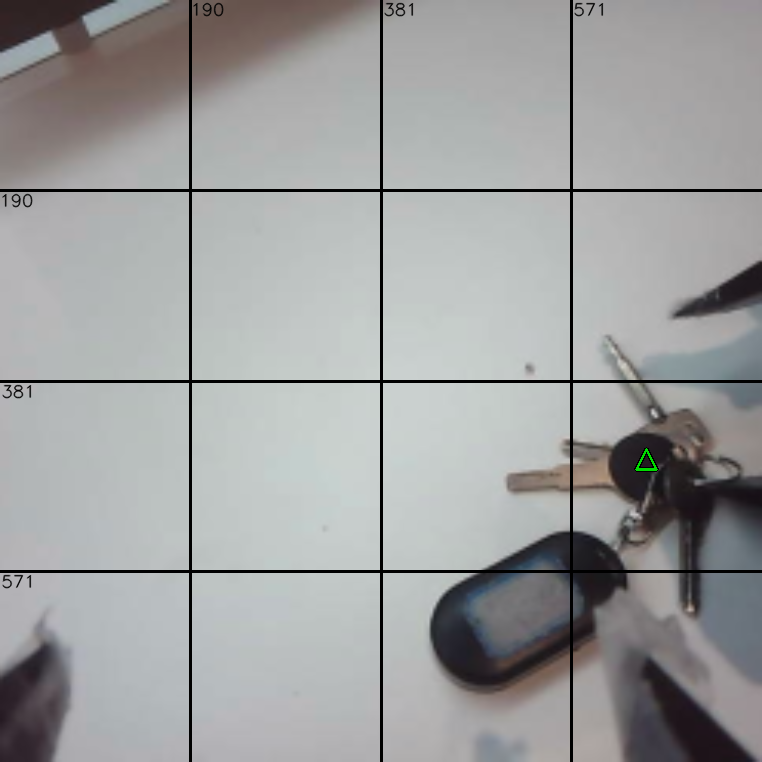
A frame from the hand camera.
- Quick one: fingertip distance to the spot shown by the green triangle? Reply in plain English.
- Close to 20.1 centimetres.
